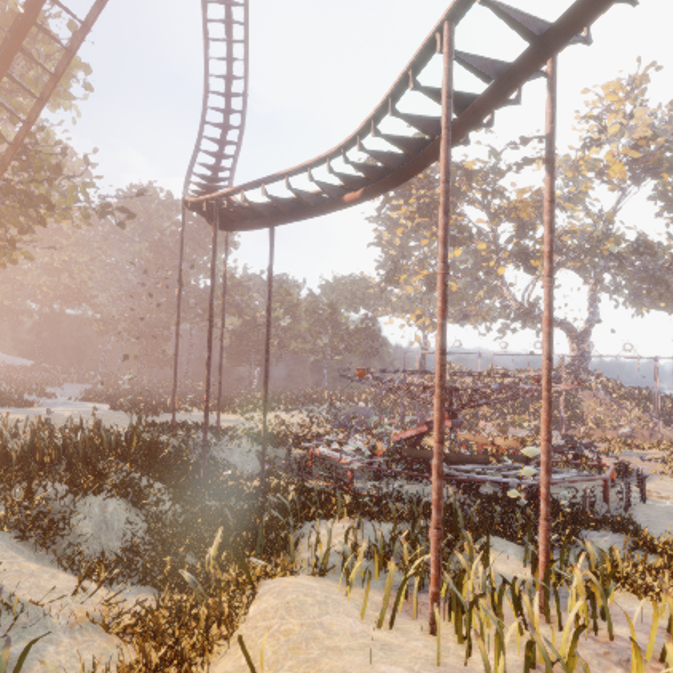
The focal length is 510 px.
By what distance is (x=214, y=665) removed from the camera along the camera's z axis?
6.81 m

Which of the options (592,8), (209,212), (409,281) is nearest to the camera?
(592,8)

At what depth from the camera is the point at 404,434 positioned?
24690 mm

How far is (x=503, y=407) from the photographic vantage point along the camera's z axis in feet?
154

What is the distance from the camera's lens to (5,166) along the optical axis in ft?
55.2

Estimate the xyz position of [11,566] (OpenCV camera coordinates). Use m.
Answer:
(-5.67, 4.02, 8.36)

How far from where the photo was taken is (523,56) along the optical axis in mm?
8101

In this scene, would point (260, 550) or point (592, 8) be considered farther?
point (260, 550)

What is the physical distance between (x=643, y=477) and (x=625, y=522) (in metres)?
4.68

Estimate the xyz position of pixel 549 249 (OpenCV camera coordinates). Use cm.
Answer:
(351, -144, 891)

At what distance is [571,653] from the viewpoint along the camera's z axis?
6.02 metres

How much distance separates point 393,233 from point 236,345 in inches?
1250

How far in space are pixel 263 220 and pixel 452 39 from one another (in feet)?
29.2

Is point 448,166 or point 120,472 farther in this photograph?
point 120,472

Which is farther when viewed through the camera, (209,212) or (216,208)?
(209,212)

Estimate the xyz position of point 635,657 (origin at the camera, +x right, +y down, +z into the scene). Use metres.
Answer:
(3.14, 3.42, 5.66)

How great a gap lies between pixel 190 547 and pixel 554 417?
132 ft

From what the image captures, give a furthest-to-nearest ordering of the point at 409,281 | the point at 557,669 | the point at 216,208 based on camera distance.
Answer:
the point at 409,281, the point at 216,208, the point at 557,669

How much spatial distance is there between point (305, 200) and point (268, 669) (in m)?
11.5

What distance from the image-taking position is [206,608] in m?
7.89

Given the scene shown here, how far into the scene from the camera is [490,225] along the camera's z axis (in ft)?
157

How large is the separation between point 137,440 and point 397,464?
11026mm

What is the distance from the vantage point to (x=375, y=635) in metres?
7.13
